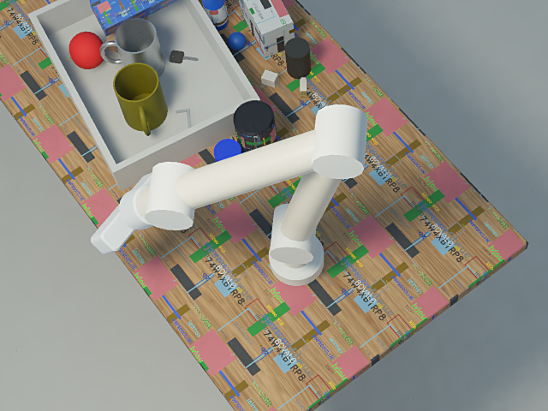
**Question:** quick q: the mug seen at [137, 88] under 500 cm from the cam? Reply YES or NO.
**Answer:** YES

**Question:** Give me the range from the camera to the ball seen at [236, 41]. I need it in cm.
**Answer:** 219 cm

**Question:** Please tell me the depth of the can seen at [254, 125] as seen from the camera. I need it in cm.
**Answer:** 201 cm

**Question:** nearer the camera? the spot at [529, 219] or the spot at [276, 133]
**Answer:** the spot at [276, 133]

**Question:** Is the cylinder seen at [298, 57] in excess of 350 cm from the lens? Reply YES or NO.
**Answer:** NO

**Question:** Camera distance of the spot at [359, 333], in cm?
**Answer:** 195 cm

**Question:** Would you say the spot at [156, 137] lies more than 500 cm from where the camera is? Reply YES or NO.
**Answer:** NO

